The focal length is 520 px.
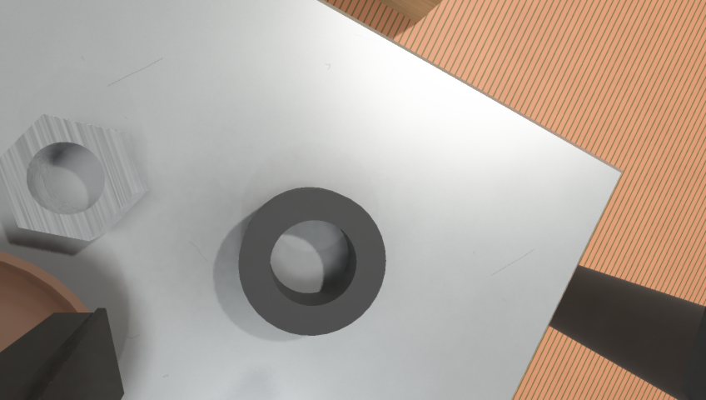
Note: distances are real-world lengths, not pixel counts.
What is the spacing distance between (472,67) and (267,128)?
3.176 feet

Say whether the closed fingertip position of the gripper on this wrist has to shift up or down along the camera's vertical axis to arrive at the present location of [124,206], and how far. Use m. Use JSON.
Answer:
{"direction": "up", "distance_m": 0.023}

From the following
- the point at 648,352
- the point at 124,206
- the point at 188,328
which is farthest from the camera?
the point at 648,352

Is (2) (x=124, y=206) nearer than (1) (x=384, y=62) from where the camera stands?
Yes

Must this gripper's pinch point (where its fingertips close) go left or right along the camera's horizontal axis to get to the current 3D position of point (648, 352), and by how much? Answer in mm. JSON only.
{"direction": "right", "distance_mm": 264}

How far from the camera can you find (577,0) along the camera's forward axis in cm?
112.1

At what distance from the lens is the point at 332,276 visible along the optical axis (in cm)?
21.1

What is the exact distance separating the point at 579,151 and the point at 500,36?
37.62 inches

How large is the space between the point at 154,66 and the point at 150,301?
0.294ft

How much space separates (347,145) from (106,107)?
0.092m

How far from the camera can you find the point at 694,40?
117.7 centimetres

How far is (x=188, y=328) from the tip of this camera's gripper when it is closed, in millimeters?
140

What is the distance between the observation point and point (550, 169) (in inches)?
8.83

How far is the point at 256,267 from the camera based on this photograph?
18.7cm

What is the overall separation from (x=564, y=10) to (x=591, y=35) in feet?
0.276

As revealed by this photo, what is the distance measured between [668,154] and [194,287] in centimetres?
127.0

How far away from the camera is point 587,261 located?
3.843ft

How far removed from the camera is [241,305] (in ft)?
0.675

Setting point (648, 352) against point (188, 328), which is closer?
point (188, 328)

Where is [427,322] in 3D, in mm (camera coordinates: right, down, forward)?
(32, 52, 220)

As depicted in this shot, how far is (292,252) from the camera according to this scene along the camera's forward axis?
0.208m

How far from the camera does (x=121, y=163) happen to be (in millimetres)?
175

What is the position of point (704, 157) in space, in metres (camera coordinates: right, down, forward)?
(0.821, -0.100, 1.203)

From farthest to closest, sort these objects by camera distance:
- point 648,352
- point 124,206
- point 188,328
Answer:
point 648,352 > point 188,328 > point 124,206

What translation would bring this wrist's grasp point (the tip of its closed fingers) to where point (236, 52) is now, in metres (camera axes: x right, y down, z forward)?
(-0.054, -0.081, 0.112)

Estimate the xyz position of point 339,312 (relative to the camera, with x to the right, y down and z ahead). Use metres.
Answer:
(-0.005, 0.042, 0.193)
